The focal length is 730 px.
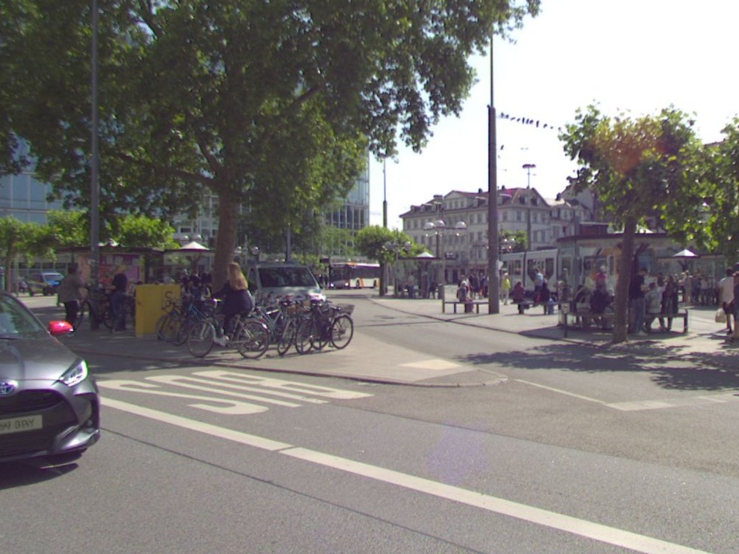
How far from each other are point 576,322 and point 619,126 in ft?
21.5

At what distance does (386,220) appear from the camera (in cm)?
6527

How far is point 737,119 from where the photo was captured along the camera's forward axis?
533 inches

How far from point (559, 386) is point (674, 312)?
10.8 m

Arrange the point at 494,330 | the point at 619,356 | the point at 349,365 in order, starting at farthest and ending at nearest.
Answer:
the point at 494,330 → the point at 619,356 → the point at 349,365

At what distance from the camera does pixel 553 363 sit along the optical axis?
13.8 meters

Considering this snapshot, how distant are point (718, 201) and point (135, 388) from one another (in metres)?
13.0

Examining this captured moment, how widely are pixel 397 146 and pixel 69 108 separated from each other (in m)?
11.6

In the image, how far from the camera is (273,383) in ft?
37.0

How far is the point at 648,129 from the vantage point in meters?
16.2

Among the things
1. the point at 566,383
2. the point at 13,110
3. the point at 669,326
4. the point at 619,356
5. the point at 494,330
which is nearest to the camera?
the point at 566,383

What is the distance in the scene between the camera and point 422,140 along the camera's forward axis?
2803 centimetres

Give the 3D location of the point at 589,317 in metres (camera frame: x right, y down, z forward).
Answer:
(6.40, 1.15, 20.54)

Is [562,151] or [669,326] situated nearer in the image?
[562,151]

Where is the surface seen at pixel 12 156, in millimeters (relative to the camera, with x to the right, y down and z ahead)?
(-11137, -3708, 24631)

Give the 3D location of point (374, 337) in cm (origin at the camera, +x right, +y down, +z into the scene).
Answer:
(19, 155, 1966)

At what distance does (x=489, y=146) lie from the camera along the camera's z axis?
28.7m

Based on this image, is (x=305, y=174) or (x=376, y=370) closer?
(x=376, y=370)

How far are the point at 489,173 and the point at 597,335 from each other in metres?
10.7

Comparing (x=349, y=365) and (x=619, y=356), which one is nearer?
(x=349, y=365)

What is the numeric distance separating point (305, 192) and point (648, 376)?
826 inches

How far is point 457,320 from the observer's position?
26708 millimetres

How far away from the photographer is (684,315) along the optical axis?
1992cm
